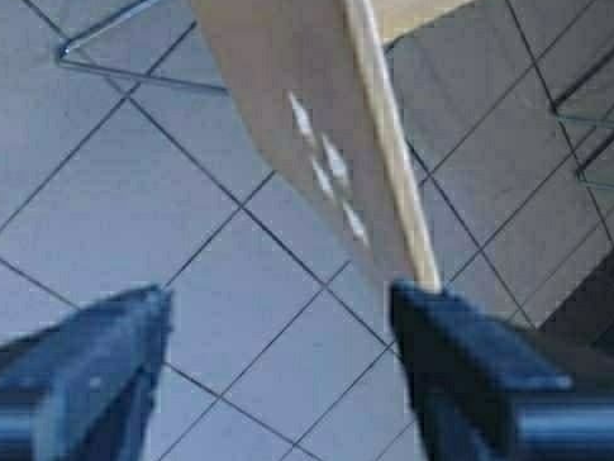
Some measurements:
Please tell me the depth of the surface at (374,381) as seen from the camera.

Around 1.83 meters.

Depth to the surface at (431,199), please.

Around 1.57 meters.

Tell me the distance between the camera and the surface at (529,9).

Around 1.41 meters.

